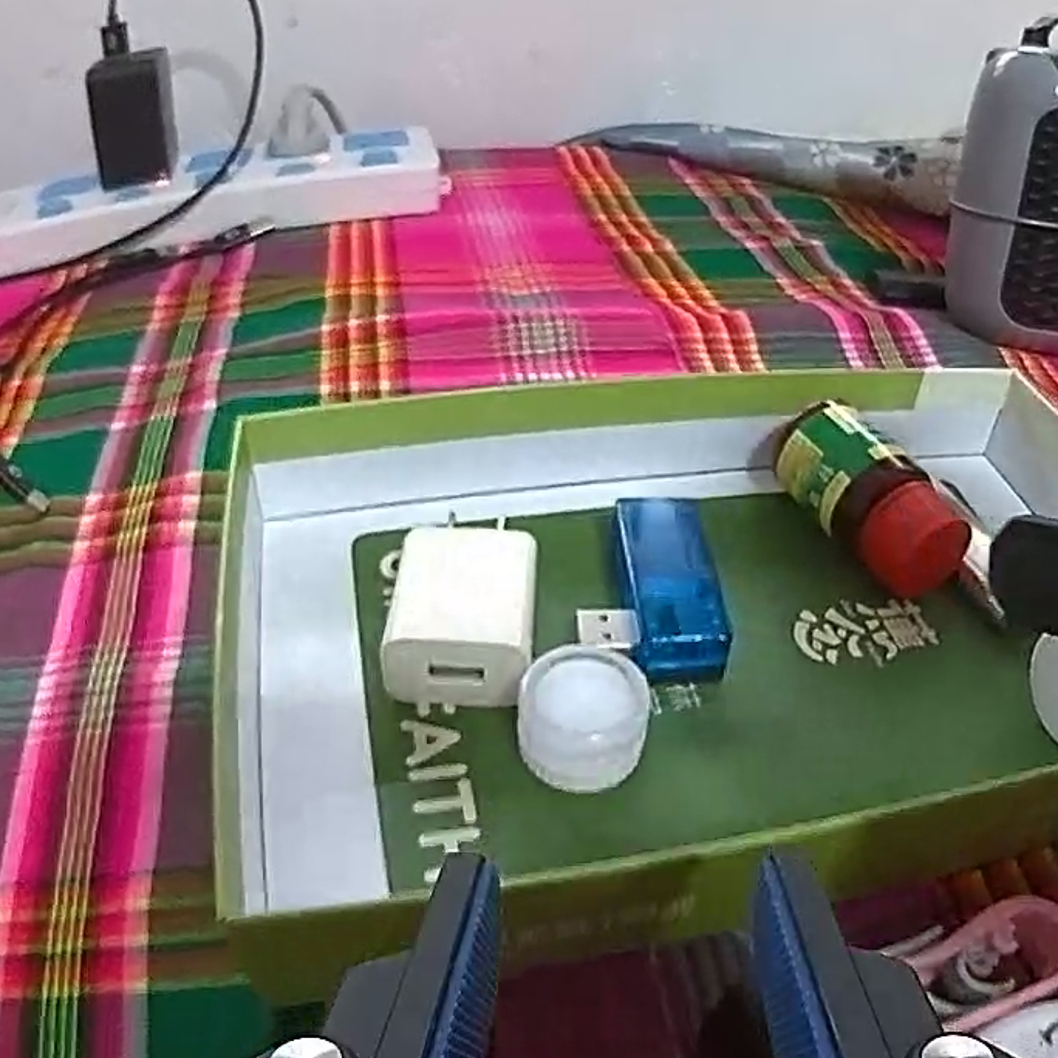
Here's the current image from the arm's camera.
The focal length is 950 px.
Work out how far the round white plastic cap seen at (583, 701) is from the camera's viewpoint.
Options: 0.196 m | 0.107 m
0.196 m
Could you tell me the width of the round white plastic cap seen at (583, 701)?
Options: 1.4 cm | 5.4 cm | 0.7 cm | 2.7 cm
2.7 cm
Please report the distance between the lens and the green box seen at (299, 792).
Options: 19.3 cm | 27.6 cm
19.3 cm
